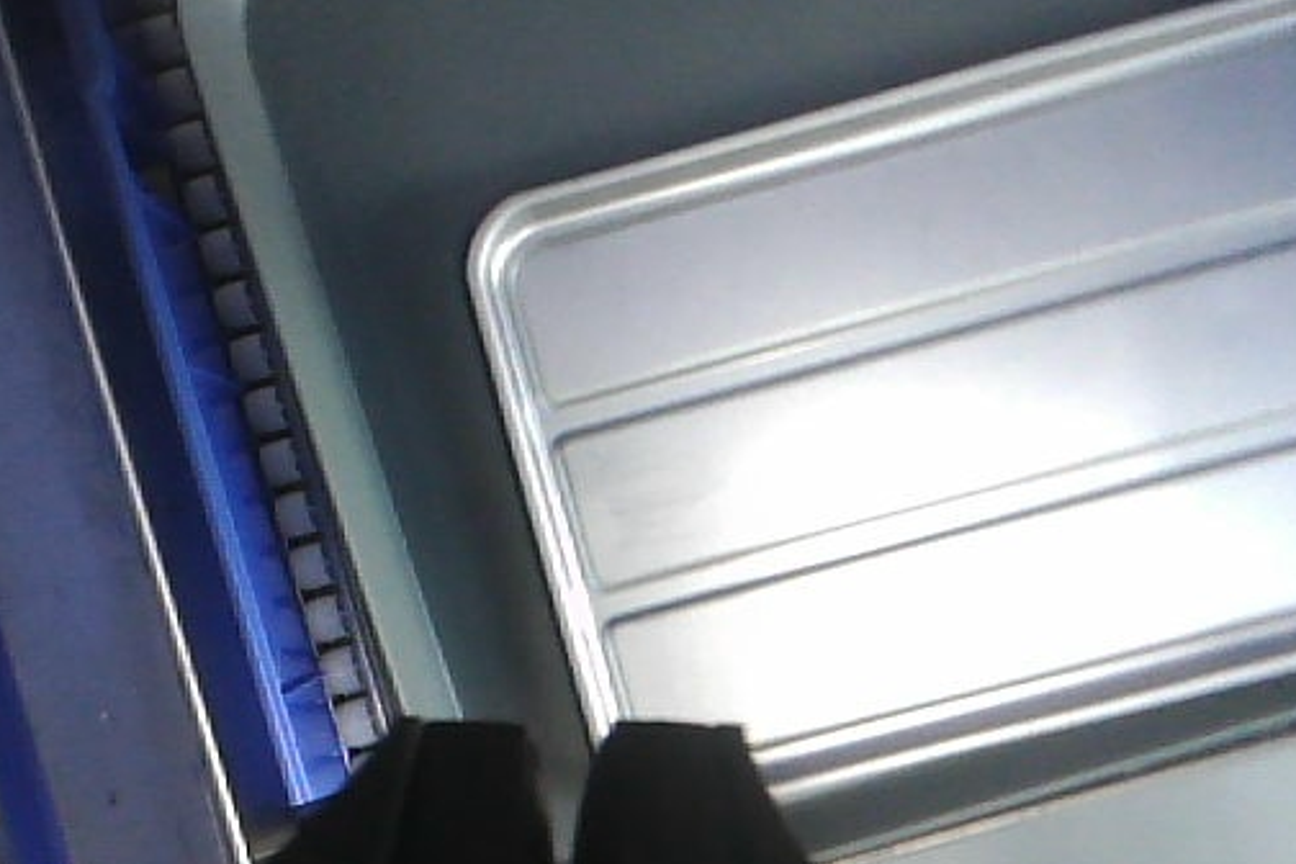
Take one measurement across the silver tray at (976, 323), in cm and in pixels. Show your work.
Actual span: about 14.2 cm
Edges: (917, 89), (1077, 717)
Apparent span = sqrt((1077 - 917)^2 + (717 - 89)^2) = 648 px
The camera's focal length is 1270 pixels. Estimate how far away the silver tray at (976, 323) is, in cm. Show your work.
Distance = focal length * actual span / apparent span = 1270 * 14.2 / 648 = 27.8 cm
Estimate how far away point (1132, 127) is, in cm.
28.1
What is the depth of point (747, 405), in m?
0.28
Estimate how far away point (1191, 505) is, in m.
0.28
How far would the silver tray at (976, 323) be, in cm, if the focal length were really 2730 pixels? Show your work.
Distance = focal length * actual span / apparent span = 2730 * 14.2 / 648 = 59.8 cm
